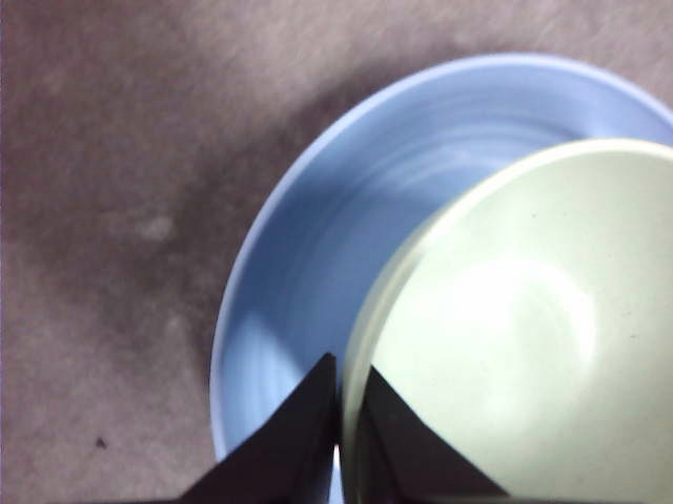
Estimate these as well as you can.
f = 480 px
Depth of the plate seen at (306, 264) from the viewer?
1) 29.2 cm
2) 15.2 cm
2
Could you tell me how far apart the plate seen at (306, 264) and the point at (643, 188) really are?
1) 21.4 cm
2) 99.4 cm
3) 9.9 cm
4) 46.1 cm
3
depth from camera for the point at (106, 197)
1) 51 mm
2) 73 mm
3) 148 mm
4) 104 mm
3
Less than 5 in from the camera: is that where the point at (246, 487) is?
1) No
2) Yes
2
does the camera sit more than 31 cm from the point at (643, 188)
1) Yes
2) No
2
